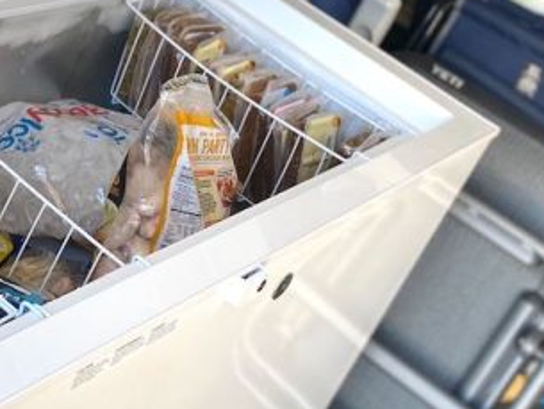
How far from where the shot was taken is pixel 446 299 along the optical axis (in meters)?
2.30

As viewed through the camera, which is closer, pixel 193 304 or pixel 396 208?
pixel 193 304

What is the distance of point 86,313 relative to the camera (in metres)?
1.05

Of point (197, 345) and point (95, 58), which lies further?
point (95, 58)

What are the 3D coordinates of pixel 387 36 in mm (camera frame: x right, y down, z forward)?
(248, -366, 2621)

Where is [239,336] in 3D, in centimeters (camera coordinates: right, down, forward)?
(-4, 16, 142)

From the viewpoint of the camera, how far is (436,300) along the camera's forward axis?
7.60ft

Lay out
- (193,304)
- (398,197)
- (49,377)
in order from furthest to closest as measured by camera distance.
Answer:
(398,197) > (193,304) > (49,377)

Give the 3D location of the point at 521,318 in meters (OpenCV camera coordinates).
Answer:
(0.44, 0.20, 2.22)

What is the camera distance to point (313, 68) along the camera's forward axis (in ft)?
5.96

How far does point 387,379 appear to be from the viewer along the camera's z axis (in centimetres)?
240

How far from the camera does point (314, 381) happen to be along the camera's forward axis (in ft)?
6.42

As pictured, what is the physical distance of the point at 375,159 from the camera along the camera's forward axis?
157 centimetres

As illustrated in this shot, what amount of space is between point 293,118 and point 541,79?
812 millimetres

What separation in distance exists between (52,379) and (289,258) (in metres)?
0.44

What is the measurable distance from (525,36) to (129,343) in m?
1.47

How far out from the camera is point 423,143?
1672 mm

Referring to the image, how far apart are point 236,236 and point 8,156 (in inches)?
14.7

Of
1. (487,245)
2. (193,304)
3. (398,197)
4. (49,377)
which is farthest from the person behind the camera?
(487,245)

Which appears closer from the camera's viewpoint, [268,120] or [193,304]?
[193,304]

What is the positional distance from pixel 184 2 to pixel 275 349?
0.58 m

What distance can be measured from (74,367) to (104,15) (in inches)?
32.5

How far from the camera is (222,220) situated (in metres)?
1.40
